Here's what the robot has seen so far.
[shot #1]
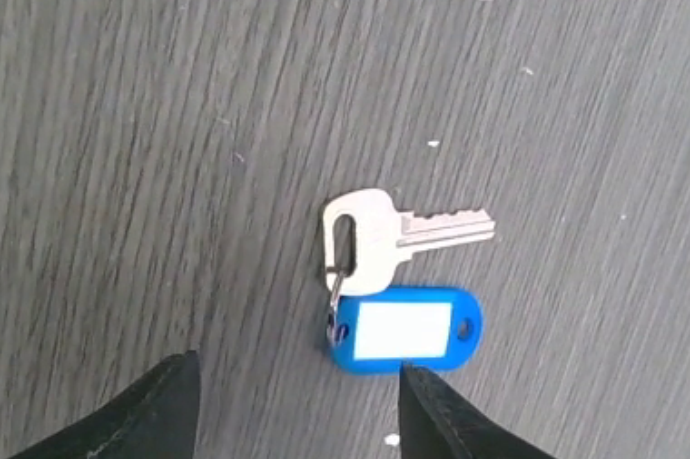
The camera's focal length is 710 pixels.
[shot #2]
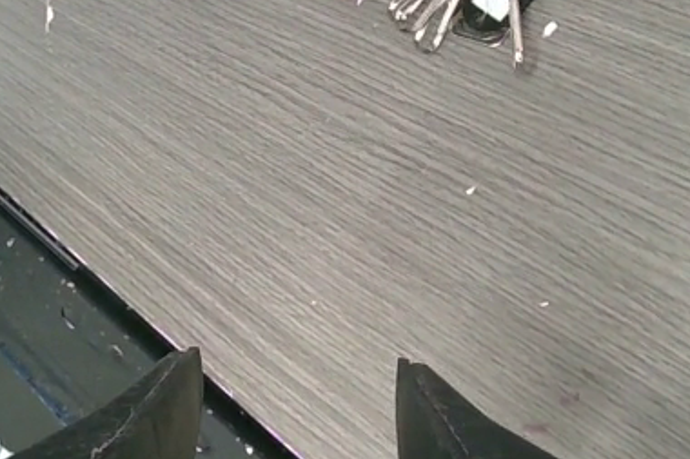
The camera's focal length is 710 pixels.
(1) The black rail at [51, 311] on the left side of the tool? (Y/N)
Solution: Y
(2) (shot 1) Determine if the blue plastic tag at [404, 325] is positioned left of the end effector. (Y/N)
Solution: N
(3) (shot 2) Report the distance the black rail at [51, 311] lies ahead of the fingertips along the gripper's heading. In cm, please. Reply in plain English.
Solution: 15.3 centimetres.
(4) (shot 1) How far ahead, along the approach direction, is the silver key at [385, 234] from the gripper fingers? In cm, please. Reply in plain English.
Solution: The silver key at [385, 234] is 3.6 centimetres ahead.
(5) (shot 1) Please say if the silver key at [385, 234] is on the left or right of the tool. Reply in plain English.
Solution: It's right for the silver key at [385, 234].
